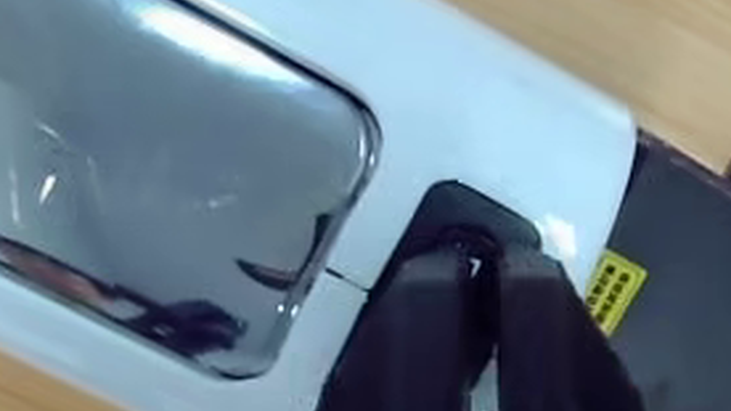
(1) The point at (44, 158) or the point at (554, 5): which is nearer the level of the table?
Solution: the point at (554, 5)
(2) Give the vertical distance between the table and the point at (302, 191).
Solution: about 21.8 cm
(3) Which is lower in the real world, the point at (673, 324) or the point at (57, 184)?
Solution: the point at (673, 324)
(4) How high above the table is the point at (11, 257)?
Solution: about 21.5 cm
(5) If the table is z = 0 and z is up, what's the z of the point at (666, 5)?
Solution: about 0.0 cm
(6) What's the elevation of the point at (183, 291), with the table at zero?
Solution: about 21.7 cm
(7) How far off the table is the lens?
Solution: about 34.2 cm
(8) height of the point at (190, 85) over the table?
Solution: about 21.7 cm
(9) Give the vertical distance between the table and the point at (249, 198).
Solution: about 21.8 cm
